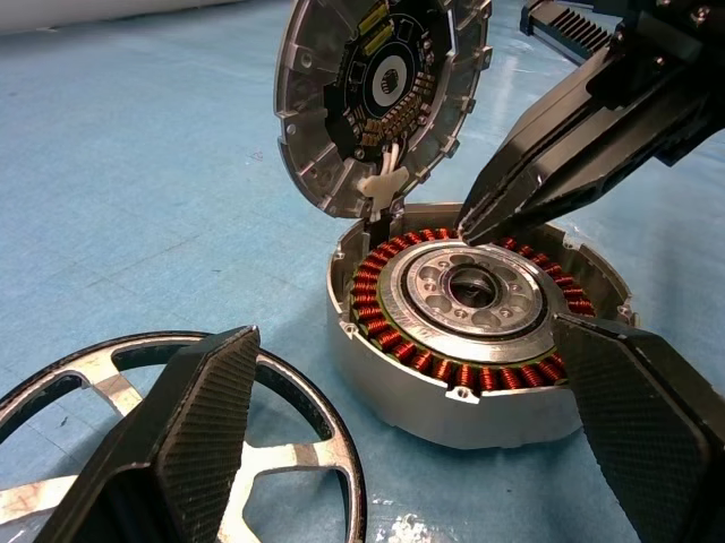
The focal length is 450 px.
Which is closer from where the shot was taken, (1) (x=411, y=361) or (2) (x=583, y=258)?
(1) (x=411, y=361)

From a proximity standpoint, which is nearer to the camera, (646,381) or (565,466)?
(646,381)

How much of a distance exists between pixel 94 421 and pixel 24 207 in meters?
0.134

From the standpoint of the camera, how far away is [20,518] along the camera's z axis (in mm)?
95

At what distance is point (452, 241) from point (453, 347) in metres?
0.049

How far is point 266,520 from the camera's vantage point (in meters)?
0.116

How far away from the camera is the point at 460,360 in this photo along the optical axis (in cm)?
12.1

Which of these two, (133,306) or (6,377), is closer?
(6,377)

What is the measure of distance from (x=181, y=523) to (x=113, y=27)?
0.504 meters

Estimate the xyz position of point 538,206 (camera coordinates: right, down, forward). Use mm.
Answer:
(49, -19, 124)

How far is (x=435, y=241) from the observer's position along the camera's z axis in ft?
0.523

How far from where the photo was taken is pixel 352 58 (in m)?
0.120

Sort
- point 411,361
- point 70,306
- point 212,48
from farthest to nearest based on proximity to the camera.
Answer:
point 212,48 > point 70,306 > point 411,361

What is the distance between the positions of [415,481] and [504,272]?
7.1cm

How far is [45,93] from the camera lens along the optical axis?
30.4 cm

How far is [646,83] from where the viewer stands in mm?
120

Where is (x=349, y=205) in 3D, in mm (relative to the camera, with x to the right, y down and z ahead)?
(-5, -23, 147)

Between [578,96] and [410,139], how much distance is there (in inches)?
2.18

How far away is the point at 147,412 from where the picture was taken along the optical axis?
6.7 cm

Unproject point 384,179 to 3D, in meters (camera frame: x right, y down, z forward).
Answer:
(0.007, -0.033, 0.152)

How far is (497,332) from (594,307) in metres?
0.045

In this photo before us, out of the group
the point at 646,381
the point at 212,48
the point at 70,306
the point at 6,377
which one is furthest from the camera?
the point at 212,48

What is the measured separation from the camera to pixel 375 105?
138mm
